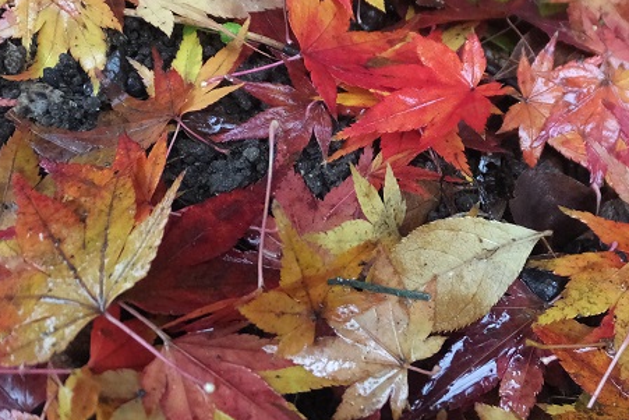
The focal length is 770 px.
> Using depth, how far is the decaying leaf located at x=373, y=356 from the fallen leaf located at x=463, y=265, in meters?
0.035
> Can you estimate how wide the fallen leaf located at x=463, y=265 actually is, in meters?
0.027
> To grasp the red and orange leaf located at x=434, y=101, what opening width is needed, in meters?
0.046
